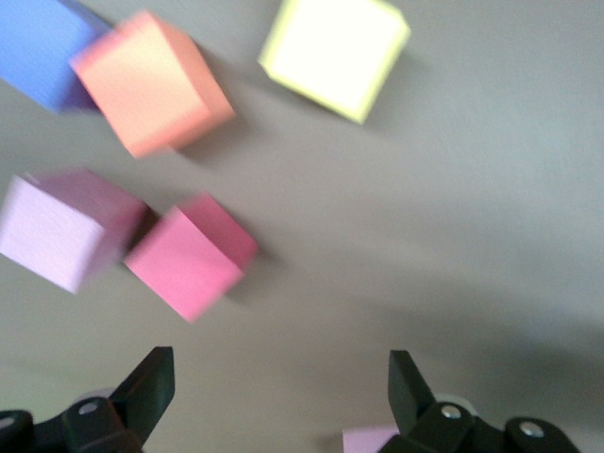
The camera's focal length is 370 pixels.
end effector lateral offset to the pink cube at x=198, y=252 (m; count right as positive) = -0.063
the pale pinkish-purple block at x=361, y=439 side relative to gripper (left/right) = right
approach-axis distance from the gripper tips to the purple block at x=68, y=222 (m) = 0.087
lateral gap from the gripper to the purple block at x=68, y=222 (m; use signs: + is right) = -0.150
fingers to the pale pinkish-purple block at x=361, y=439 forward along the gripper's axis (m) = 0.179
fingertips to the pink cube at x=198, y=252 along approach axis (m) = 0.091
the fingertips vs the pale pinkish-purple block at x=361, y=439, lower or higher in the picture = higher
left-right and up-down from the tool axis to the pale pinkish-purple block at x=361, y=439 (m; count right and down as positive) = 0.066, 0.159
